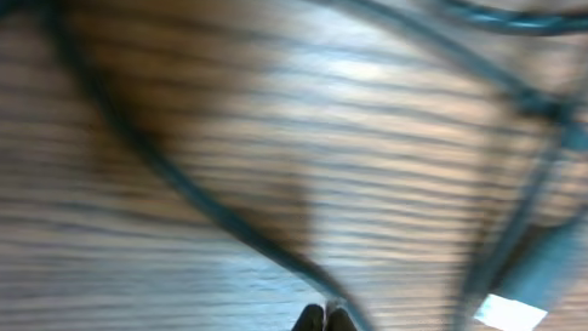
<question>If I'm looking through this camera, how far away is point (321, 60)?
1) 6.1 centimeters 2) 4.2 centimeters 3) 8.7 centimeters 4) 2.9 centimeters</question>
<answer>3</answer>
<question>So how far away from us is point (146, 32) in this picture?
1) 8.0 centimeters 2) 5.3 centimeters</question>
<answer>1</answer>
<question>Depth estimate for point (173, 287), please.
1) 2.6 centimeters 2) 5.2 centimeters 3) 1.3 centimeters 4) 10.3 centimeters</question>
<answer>4</answer>
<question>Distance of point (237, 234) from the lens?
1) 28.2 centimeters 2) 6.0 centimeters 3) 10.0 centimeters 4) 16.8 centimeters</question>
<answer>3</answer>
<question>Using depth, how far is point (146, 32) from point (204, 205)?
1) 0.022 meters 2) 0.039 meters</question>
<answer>2</answer>
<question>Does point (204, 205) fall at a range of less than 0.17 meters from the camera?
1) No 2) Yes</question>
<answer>2</answer>
